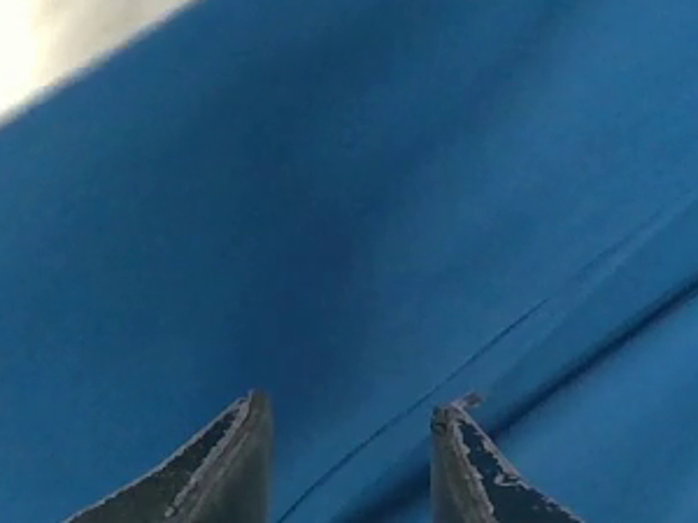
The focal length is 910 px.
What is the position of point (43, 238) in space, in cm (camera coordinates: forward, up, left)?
(18.4, 0.4, 6.1)

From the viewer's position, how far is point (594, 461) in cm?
22.2

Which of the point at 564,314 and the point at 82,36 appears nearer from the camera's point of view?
the point at 82,36

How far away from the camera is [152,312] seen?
192 mm

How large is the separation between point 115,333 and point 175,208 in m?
0.029

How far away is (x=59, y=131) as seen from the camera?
0.590 feet

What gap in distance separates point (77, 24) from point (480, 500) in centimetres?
12.7

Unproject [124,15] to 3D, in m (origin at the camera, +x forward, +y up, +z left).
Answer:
(0.182, 0.048, 0.044)

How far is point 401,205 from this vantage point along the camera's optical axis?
19.7 cm

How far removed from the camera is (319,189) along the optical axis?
19.3cm

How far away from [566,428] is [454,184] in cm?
6.8

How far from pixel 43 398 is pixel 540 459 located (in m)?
0.115

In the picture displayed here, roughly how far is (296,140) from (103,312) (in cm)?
5.3

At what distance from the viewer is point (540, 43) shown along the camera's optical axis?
0.646 feet

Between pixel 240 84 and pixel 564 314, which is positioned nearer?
pixel 240 84

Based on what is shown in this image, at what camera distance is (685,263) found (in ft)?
0.715

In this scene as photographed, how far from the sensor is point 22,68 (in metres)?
0.179

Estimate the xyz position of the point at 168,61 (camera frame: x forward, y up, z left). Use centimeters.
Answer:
(18.2, 3.9, 3.5)

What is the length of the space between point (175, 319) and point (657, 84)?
11.9 cm

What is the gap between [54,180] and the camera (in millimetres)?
182
